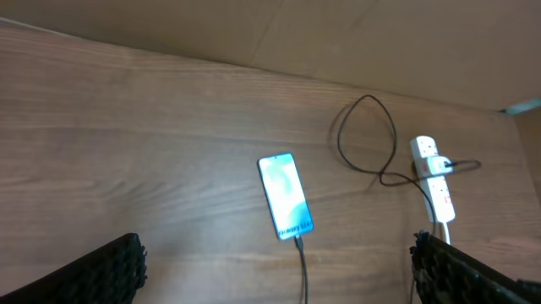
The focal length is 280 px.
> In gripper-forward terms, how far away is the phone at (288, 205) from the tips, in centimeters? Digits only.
35.5
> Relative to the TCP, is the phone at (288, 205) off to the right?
yes
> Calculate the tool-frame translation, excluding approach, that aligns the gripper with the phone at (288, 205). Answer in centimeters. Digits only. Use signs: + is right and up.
3.3, -24.9
